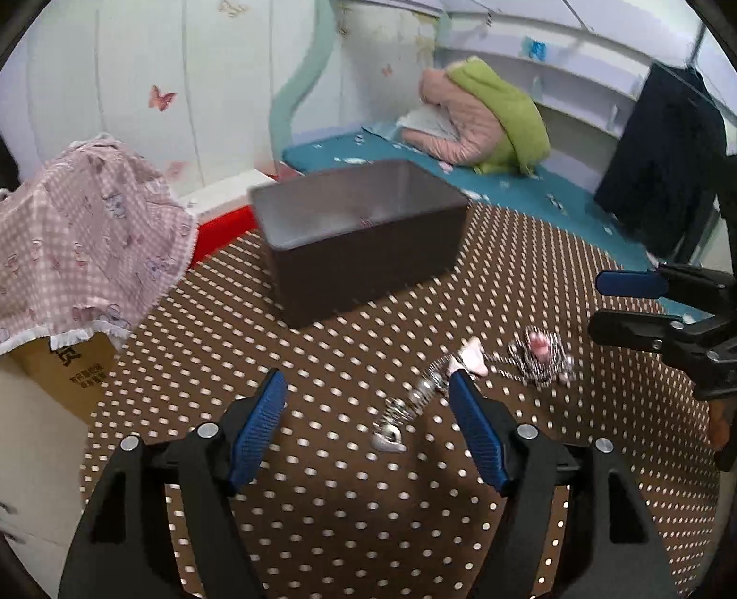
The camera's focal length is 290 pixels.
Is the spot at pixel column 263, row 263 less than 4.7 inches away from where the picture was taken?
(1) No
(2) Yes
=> (1)
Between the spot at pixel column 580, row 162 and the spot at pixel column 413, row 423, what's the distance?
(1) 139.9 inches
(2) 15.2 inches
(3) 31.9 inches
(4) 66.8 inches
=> (4)
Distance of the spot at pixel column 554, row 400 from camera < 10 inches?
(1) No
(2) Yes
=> (2)
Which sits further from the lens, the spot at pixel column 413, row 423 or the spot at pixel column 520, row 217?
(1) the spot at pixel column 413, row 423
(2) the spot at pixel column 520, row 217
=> (2)
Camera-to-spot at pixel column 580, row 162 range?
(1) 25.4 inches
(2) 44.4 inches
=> (2)
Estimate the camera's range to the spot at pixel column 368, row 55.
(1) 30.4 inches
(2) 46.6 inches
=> (2)
